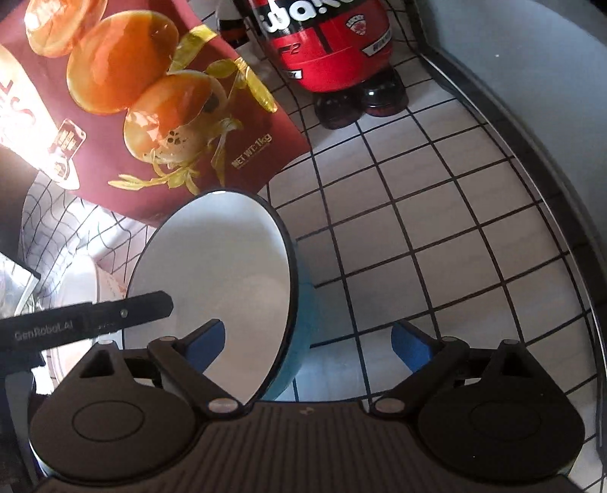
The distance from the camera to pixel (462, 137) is 7.1 inches.
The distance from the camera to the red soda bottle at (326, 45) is 6.0 inches.
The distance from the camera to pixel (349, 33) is 5.7 inches.
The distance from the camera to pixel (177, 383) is 2.4 inches.
